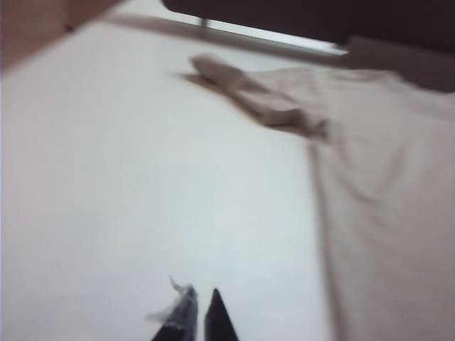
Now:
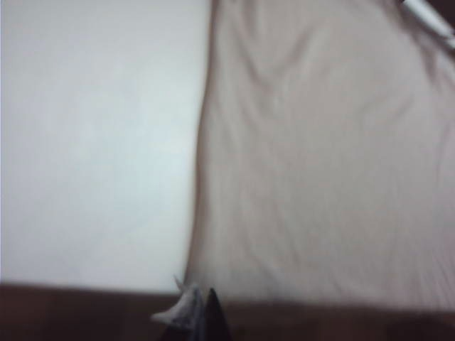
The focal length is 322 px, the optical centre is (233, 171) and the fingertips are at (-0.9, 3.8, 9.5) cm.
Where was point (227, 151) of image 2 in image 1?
[352, 266]
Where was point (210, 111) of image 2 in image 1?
[330, 235]
